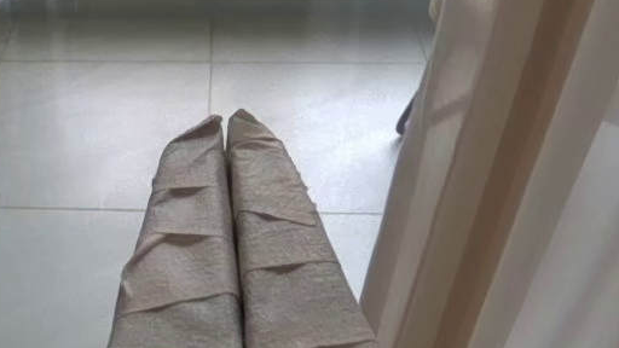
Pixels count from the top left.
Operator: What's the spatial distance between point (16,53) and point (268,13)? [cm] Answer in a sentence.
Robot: My estimate is 65 centimetres.
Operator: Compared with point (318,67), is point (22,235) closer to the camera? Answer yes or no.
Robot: Yes.
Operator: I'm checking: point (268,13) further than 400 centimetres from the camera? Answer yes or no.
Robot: No.
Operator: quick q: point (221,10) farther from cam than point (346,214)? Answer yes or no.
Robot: Yes.
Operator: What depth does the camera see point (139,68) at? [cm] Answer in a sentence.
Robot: Point (139,68) sits about 187 centimetres away.
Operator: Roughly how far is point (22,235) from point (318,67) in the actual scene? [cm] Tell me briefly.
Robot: About 82 centimetres apart.
